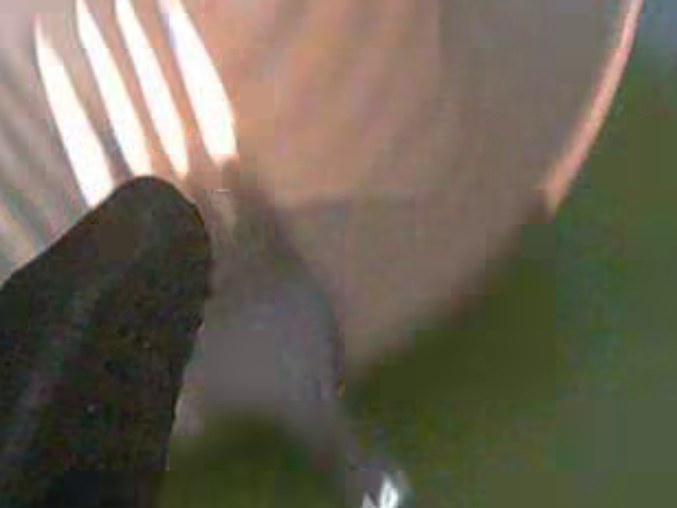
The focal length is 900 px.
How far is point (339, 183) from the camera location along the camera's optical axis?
14.2 cm

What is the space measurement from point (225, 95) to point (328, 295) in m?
0.039

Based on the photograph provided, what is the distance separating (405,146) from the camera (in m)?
0.140

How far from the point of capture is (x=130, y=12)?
0.482 feet

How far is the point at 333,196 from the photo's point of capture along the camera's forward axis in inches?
5.56

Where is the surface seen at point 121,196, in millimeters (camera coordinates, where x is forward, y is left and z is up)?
(99, 23, 6)

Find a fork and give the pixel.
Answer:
[152,122]

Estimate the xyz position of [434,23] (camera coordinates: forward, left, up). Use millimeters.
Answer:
(139, -15, 36)

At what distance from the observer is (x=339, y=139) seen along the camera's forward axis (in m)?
0.144

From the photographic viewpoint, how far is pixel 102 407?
0.254 feet

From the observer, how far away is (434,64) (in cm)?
13.9

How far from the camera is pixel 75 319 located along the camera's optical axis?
7.6 cm
